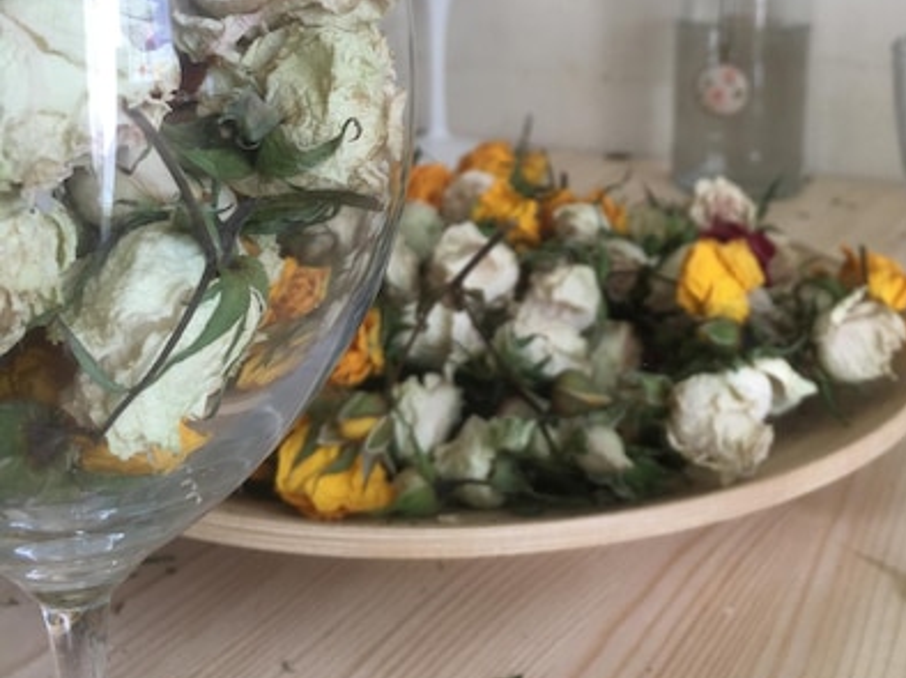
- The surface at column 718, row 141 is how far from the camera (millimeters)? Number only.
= 1107
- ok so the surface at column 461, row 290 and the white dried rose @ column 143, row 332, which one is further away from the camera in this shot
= surface at column 461, row 290
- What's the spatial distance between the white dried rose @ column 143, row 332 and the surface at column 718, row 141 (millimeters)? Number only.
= 721
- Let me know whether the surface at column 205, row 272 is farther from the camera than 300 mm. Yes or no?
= yes
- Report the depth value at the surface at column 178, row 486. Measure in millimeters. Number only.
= 432
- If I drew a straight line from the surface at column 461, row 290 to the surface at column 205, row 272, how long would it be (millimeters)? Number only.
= 213
